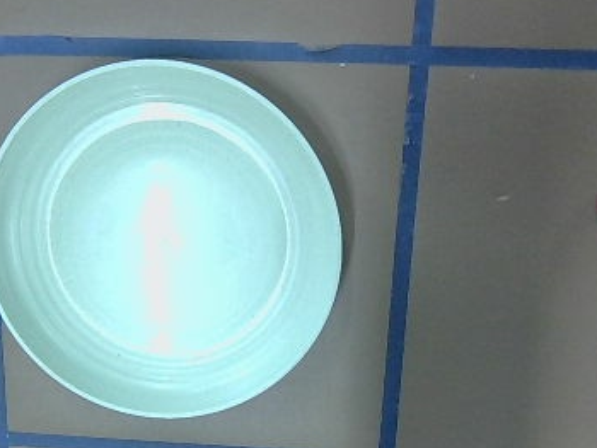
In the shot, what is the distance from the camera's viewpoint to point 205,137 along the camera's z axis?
0.432 metres

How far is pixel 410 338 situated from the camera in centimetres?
45.8

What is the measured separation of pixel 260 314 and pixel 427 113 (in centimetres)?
14.2

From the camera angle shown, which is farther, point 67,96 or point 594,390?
point 594,390

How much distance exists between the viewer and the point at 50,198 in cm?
43.9

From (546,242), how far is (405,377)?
10.9 cm

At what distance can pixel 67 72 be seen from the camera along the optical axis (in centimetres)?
43.7

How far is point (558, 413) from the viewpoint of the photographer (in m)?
0.463

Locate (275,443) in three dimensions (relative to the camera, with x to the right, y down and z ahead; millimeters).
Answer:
(-14, 133, 473)

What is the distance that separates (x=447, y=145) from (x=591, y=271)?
0.106 meters

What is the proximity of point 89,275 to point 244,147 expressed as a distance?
116 millimetres

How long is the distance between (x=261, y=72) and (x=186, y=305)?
0.136 metres

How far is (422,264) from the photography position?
1.476 feet

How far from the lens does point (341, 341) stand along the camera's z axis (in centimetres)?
46.0

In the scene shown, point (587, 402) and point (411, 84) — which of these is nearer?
point (411, 84)

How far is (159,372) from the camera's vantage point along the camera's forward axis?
454mm

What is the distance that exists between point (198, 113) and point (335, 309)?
0.134 m

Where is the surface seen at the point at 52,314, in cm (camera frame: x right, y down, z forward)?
(-14.1, 5.2, 44.8)

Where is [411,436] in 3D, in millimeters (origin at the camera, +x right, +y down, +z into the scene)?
(67, 127, 469)

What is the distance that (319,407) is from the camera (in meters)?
0.468

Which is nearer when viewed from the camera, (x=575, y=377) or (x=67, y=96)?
(x=67, y=96)
